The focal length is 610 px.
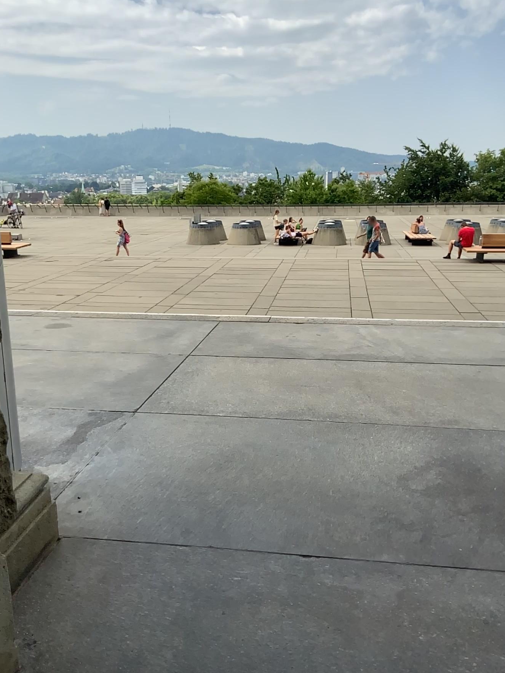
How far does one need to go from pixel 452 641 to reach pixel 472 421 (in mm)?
1934

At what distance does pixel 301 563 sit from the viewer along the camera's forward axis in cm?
229

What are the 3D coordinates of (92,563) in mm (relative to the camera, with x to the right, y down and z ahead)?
(-600, 856, 2299)

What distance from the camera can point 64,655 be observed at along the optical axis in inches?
73.0

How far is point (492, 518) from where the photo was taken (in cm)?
260

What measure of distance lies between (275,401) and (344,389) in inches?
20.6

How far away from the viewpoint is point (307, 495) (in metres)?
2.79

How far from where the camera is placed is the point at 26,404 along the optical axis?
395cm

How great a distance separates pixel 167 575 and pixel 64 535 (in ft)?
1.70

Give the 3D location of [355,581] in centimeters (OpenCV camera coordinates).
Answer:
(37, 88, 220)

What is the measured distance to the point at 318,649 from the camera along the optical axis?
187 cm

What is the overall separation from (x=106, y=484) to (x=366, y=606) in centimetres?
138

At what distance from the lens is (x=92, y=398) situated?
4.07m

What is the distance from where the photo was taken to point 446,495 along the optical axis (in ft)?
9.12

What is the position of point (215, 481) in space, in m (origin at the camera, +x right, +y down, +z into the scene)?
(-0.18, 0.70, 2.94)

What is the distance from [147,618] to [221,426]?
5.45 feet

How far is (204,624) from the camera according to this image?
6.51ft

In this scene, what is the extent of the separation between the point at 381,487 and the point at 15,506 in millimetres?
1674
